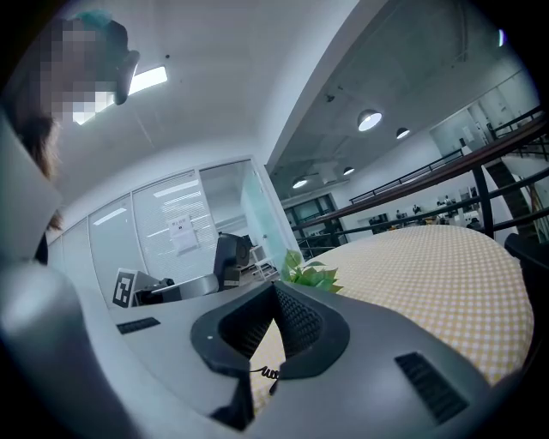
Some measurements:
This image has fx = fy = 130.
Camera distance of point (x=271, y=161)? Use m.
Answer:
2.08
Camera distance of point (x=274, y=214)? Use m.
Answer:
2.00
Camera distance of point (x=229, y=150)? Use m.
Answer:
2.00
Camera distance of point (x=303, y=182)? Use m.
Answer:
4.27
Camera distance of point (x=250, y=271)? Use m.
Answer:
3.99
Camera distance of point (x=234, y=103)? Use m.
Answer:
1.88
Based on this photo, what's the distance between point (x=234, y=103) and point (x=229, y=150)? Use m.
Answer:
0.99
distance from camera to point (x=191, y=165)? Use m.
Answer:
1.76
